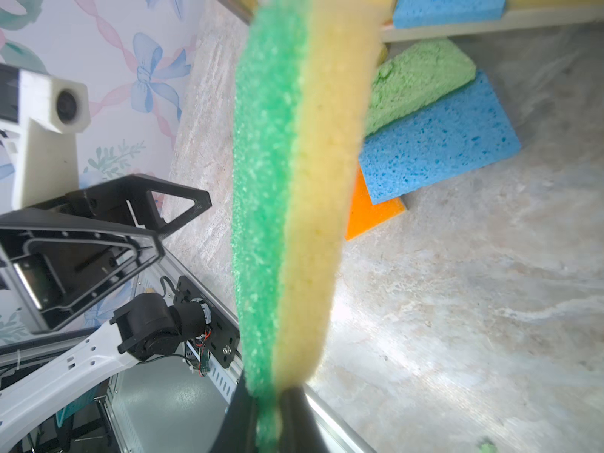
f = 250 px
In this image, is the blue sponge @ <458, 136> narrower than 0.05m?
No

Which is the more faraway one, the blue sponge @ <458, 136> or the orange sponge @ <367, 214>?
The orange sponge is farther.

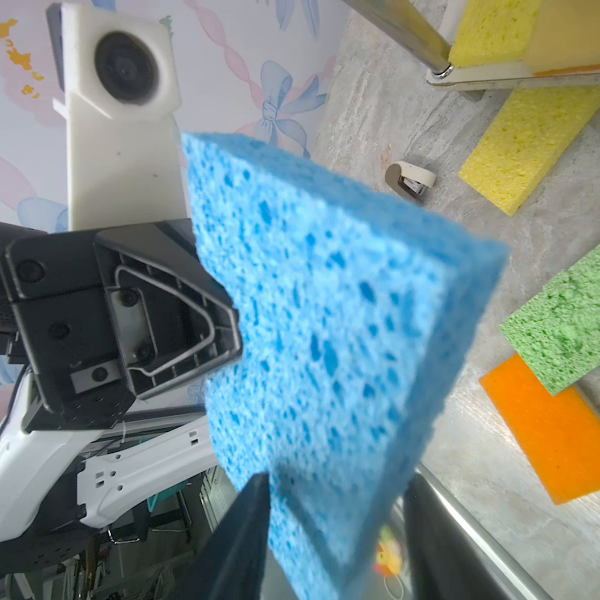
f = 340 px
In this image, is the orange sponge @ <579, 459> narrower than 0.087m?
Yes

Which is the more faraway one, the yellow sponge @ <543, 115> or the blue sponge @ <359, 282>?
The yellow sponge is farther.

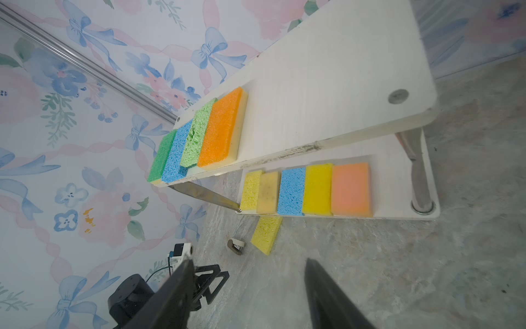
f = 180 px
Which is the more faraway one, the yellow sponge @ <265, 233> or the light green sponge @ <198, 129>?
The yellow sponge is farther.

